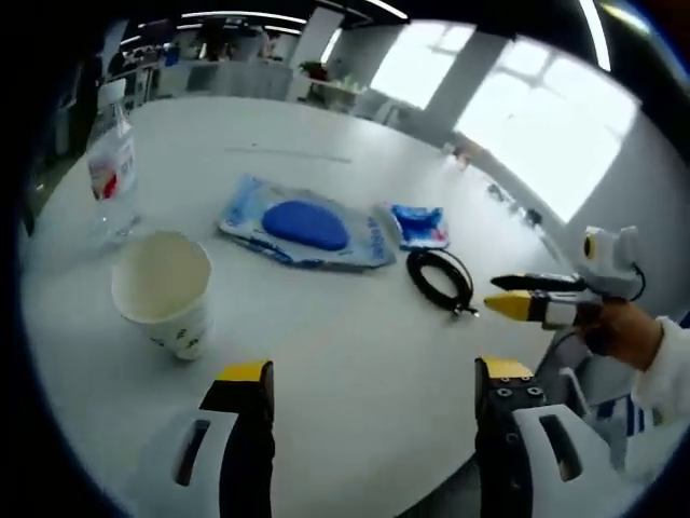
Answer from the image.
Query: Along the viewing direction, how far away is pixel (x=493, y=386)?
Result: 7.9 centimeters
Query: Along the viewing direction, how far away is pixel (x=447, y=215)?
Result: 52.2 centimeters
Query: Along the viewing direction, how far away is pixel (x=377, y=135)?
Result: 83.4 centimeters
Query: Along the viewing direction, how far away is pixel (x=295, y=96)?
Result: 228.5 centimeters
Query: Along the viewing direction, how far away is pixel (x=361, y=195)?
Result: 40.3 centimeters
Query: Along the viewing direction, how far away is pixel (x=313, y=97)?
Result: 310.1 centimeters
